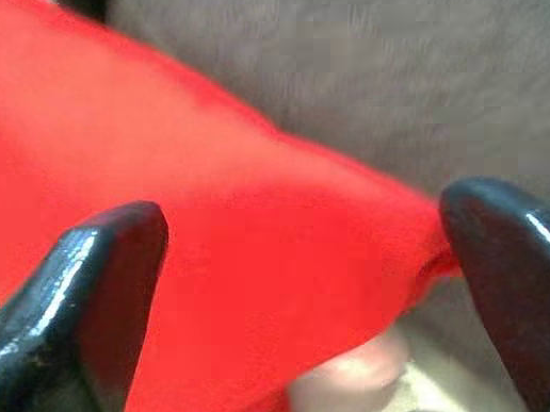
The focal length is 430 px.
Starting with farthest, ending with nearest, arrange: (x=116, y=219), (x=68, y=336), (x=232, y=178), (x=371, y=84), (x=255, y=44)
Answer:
(x=255, y=44) → (x=371, y=84) → (x=232, y=178) → (x=116, y=219) → (x=68, y=336)

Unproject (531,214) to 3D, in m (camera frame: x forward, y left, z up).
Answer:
(0.071, -0.043, -0.001)

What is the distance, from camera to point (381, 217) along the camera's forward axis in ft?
0.360

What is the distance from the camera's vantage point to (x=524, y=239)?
72mm

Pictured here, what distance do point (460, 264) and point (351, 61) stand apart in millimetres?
124

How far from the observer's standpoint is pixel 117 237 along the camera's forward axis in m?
0.074

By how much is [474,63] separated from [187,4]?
17.1 centimetres

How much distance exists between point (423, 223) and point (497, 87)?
3.38 inches

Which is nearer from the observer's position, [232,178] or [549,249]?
[549,249]

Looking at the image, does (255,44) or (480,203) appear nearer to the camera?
(480,203)

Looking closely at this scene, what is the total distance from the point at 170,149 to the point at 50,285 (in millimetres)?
113

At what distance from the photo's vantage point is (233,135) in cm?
15.7

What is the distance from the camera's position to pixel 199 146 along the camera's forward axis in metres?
0.162

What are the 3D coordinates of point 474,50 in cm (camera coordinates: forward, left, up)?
(16.3, -7.7, 6.0)

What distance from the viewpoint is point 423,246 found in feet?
0.344

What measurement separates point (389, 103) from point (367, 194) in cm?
8.0

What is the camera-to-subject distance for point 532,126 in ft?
0.493

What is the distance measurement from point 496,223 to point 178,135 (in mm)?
125

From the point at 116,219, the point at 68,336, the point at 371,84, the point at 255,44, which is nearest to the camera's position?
the point at 68,336

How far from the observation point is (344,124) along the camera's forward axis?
193 millimetres

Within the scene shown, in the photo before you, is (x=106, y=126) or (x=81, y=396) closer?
(x=81, y=396)

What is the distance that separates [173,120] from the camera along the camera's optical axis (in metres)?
0.176

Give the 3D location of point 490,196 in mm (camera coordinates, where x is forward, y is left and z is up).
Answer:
(83, -42, 2)
